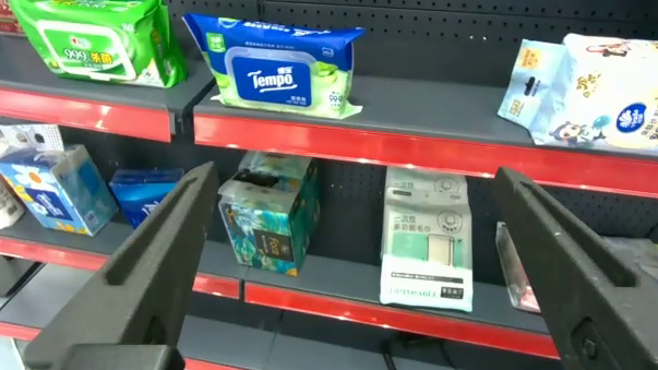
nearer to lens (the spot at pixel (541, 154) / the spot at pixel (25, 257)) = the spot at pixel (541, 154)
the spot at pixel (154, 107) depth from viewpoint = 46.4 centimetres
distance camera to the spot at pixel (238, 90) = 43.8 centimetres
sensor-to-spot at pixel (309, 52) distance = 39.3 centimetres
